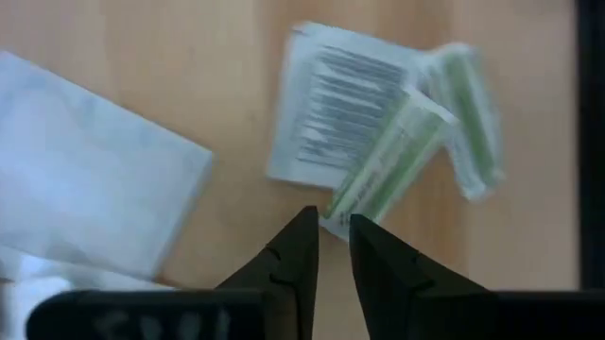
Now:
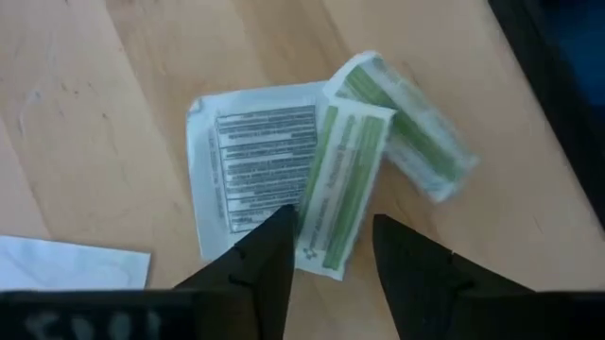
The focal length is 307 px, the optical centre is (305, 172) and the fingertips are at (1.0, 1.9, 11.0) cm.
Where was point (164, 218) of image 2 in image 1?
[238, 123]
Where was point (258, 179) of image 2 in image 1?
[340, 116]
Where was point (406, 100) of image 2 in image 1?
[482, 102]
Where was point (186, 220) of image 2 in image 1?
[258, 131]
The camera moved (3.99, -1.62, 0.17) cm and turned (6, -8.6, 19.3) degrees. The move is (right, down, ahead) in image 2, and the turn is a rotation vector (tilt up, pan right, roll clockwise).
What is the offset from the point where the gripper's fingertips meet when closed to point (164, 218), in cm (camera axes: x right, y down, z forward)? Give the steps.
Match in image 1: (238, 123)
Lens distortion: small
Without the rotation = (238, 123) rotated by (-6, 8.6, -19.3) degrees = (278, 172)
Disparity in x = 278 - 164 = 114 px
Pixels from centre = 278 - 305 = -27 px
Depth = (focal length · move right - pixels from centre · move ahead) / disparity = (307 · 3.99 - (-27) · 0.17) / 114 = (1224.93 - (-4.59)) / 114 = 1229.52 / 114 = 10.8 cm
Right of the camera = (x - centre x) · depth / focal length = (164 - 305) · 10.8 / 307 = -5.0 cm
Down from the camera = (y - centre y) · depth / focal length = (218 - 172) · 10.8 / 307 = 1.6 cm
From the fingertips = (right, down, depth) - fingertips = (-5.0, 1.6, 10.8) - (1.0, 1.9, 11.0) = (-6.0, -0.3, -0.2) cm
Between the fingers? no
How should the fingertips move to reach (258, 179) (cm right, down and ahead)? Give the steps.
Match in image 1: (340, 116)
Lens distortion: small
Without the rotation = (340, 116) rotated by (-6, 8.6, -19.3) degrees = (371, 131)
Disparity in x = 371 - 258 = 113 px
Pixels from centre = 371 - 305 = 66 px
Depth = (focal length · move right - pixels from centre · move ahead) / disparity = (307 · 3.99 - 66 · 0.17) / 113 = (1224.93 - 11.22) / 113 = 1213.71 / 113 = 10.7 cm
Right of the camera = (x - centre x) · depth / focal length = (258 - 305) · 10.7 / 307 = -1.6 cm
Down from the camera = (y - centre y) · depth / focal length = (179 - 172) · 10.7 / 307 = 0.2 cm
From the fingertips = (right, down, depth) - fingertips = (-1.6, 0.2, 10.7) - (1.0, 1.9, 11.0) = (-2.6, -1.7, -0.3) cm
Between the fingers? maybe
